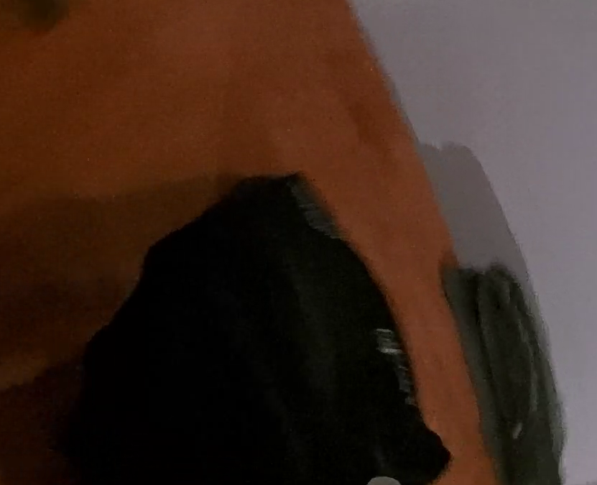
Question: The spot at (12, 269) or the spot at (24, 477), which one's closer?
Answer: the spot at (24, 477)

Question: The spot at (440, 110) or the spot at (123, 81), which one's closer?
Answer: the spot at (123, 81)

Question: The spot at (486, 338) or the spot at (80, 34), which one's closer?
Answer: the spot at (80, 34)

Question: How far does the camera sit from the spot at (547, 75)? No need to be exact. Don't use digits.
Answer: ninety-one centimetres

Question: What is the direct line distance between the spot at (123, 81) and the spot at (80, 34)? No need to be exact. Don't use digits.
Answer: five centimetres

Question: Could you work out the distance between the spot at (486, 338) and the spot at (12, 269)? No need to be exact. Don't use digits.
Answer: sixty-three centimetres

